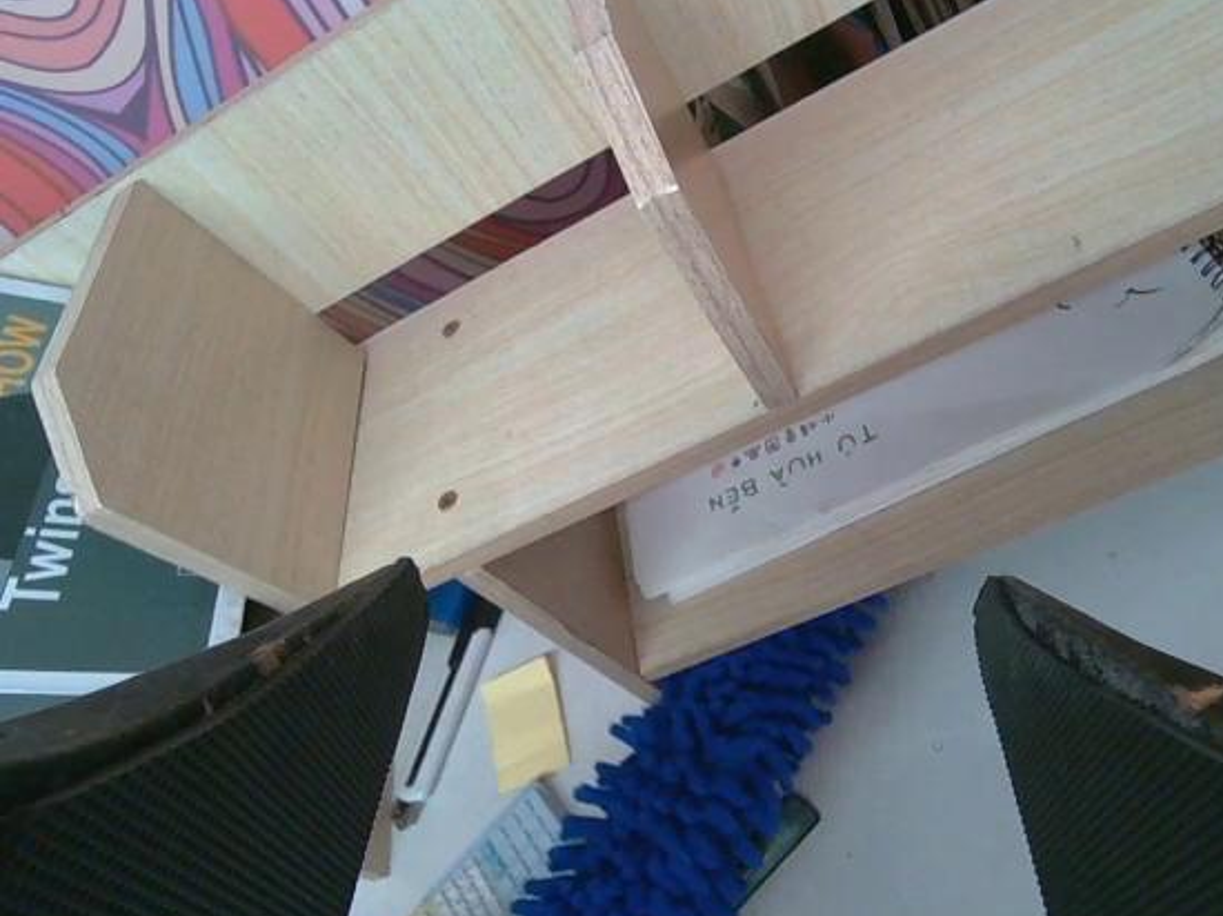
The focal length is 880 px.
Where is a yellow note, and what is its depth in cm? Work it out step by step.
Pixel: (521, 699)
Edge pixels: (515, 670), (535, 777)
Apparent size = √((535 − 515)² + (777 − 670)²) = 109 px
Actual size ≈ 7.3 cm
Distance from the camera = focal length × actual size ÷ apparent size = 880 × 7.3 ÷ 109 = 58.9 cm
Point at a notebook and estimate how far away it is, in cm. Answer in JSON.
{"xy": [1148, 327], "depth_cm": 35.8}
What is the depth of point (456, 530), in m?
0.315
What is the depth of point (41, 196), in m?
0.652
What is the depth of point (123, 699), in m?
0.088
